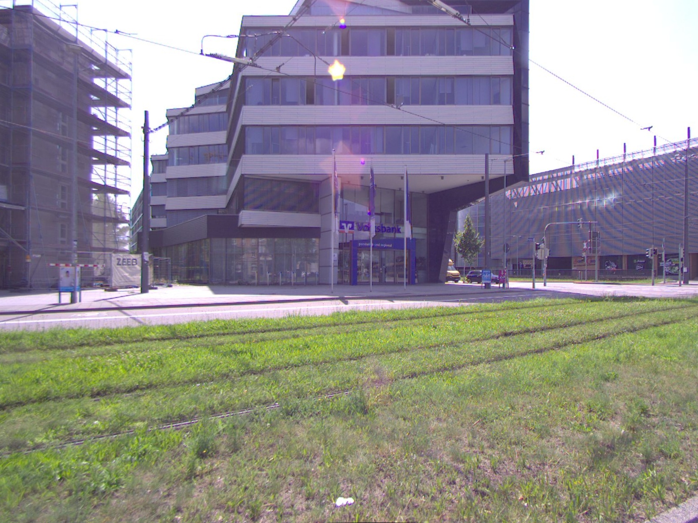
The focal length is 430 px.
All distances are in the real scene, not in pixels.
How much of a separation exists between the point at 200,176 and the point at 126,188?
69.3 ft

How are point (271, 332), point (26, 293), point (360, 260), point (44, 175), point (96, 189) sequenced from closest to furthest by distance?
point (271, 332) < point (26, 293) < point (44, 175) < point (96, 189) < point (360, 260)

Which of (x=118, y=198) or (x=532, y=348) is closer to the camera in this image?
(x=532, y=348)

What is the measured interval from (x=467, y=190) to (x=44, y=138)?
29462mm

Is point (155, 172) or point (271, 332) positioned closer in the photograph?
point (271, 332)

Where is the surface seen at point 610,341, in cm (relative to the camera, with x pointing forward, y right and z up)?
(744, 471, -138)

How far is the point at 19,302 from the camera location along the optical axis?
1483cm

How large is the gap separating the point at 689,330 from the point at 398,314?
6975mm

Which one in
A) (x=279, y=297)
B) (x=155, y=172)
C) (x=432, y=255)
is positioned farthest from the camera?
(x=155, y=172)

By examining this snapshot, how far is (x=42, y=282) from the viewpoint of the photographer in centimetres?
2643

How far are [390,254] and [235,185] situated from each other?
16882mm

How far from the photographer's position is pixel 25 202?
23594 millimetres

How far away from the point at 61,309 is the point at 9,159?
14832 millimetres

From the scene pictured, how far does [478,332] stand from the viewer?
8925 millimetres

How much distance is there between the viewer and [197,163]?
52460 mm

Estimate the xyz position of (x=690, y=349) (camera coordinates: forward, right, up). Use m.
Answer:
(6.75, 5.64, -1.40)

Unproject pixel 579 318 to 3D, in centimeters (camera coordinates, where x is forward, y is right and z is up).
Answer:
(1131, 626, -150)

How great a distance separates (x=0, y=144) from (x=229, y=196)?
68.9 ft

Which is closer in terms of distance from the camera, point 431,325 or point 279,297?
point 431,325

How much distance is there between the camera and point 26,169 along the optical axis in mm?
23732

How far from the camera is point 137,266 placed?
1032 inches

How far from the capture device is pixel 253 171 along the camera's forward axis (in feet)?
111

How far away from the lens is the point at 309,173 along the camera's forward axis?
112 feet
